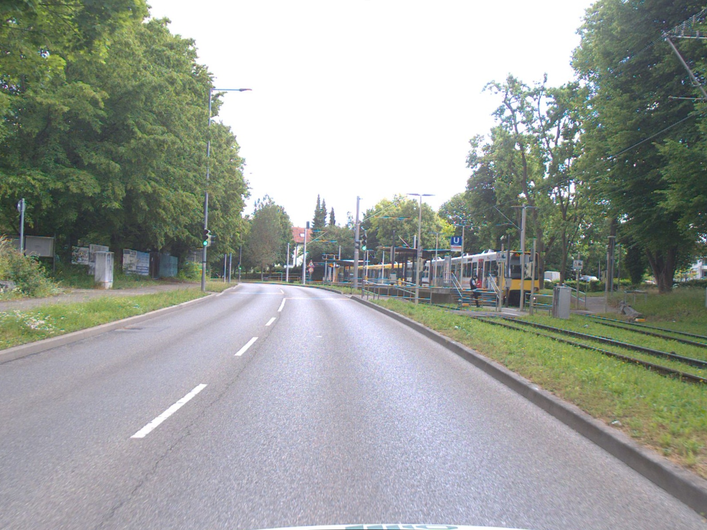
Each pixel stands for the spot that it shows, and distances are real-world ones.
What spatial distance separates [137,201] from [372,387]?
23.0m

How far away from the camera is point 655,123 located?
116 ft

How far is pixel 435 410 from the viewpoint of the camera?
25.2 ft

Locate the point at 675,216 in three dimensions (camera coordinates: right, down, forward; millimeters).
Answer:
(16032, -2286, 35212)

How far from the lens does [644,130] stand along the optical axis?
3505 cm

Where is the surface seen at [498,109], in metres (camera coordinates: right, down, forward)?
(12.85, -13.08, 62.79)

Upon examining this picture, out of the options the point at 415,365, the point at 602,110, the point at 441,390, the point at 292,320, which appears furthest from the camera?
the point at 602,110

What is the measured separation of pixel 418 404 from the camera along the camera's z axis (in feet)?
26.4

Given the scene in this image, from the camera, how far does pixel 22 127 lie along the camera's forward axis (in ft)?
105

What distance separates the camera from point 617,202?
37.1 meters

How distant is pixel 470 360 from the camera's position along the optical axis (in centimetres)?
1166

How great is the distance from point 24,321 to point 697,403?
11.2 meters

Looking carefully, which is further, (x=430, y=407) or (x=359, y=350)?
(x=359, y=350)

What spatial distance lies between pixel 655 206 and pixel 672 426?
31454mm

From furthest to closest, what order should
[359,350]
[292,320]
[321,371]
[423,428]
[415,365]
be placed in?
[292,320] > [359,350] > [415,365] > [321,371] > [423,428]

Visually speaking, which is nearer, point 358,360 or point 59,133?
point 358,360

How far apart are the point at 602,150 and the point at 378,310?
19030 millimetres

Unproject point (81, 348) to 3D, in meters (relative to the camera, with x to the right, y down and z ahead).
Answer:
(-4.89, 1.42, 12.90)

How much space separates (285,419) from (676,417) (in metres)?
3.68

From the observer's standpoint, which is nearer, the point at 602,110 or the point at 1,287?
the point at 1,287

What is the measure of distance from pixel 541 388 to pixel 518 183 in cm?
5801

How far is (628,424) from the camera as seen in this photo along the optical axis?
630 cm

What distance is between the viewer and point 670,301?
1366 inches
